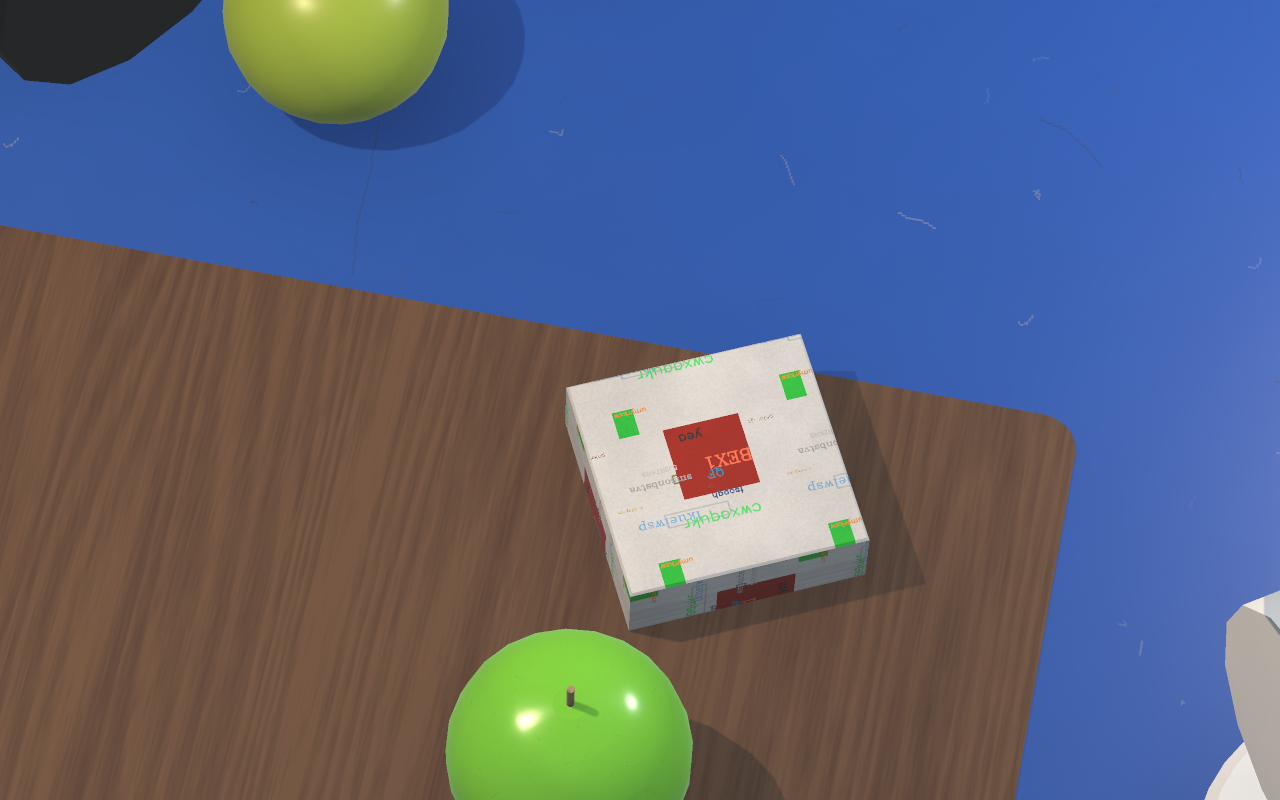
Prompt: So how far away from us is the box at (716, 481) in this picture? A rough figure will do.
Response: 1.7m

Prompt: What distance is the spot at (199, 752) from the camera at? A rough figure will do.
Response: 1.7m

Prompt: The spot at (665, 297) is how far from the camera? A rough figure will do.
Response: 1.8m

